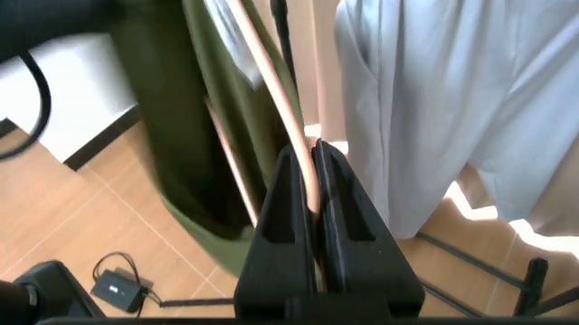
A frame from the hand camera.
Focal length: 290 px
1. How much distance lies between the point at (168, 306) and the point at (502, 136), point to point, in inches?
48.7 in
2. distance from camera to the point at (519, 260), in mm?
975 mm
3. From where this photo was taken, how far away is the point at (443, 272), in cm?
100.8 cm
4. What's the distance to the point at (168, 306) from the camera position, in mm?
1149 mm
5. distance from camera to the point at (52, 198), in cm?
163.2 cm
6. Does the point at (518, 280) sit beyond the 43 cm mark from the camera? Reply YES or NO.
YES
